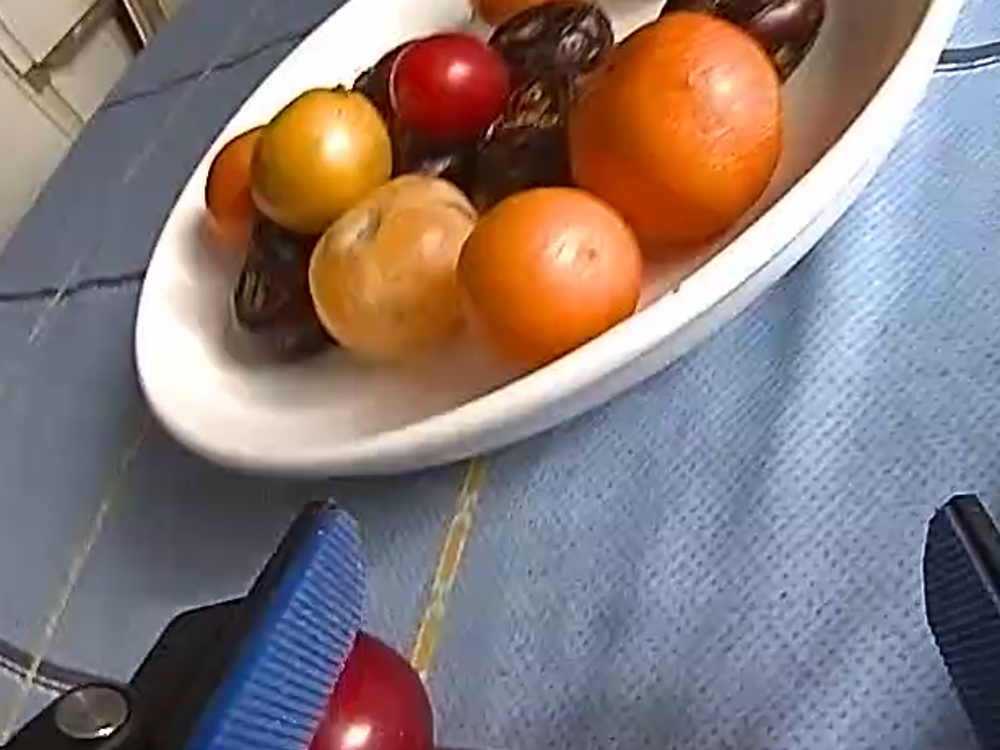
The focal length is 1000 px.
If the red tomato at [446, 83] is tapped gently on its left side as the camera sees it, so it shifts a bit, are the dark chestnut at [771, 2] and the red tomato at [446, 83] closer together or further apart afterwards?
Closer together
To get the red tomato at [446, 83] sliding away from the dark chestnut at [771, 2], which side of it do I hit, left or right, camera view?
Right
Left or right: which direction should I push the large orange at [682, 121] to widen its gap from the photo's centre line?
Right
